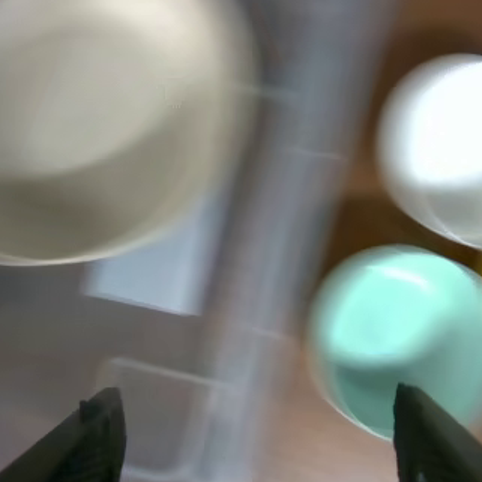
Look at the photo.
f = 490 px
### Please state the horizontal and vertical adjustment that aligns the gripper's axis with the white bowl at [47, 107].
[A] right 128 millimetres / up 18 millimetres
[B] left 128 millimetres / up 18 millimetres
B

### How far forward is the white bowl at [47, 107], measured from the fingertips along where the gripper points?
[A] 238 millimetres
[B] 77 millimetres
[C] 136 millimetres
A

